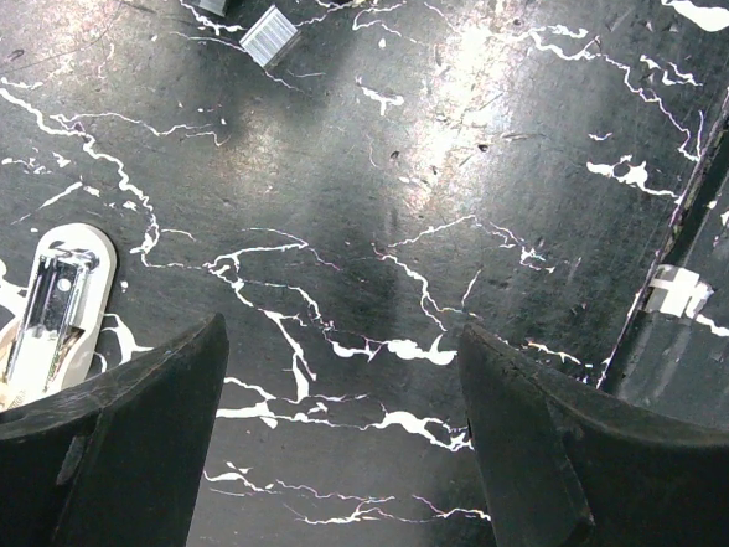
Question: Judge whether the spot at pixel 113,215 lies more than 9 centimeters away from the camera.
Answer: Yes.

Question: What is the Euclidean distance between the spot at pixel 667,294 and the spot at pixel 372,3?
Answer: About 17.4 centimeters.

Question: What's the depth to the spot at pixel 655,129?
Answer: About 19.7 centimeters.

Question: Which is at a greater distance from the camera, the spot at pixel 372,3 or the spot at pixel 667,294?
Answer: The spot at pixel 667,294.

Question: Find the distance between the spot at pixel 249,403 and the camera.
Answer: About 20.6 centimeters.

